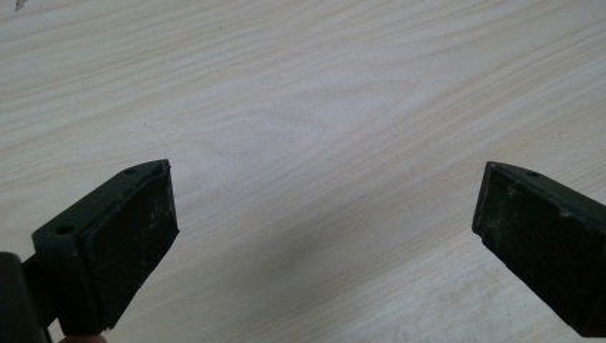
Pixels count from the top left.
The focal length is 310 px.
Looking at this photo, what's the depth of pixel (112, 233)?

About 2.7 in.

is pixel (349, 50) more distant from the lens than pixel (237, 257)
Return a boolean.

True

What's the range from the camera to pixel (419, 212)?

About 6.3 in.

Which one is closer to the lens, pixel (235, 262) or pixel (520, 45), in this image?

Pixel (235, 262).

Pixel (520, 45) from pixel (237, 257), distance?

About 8.3 in.

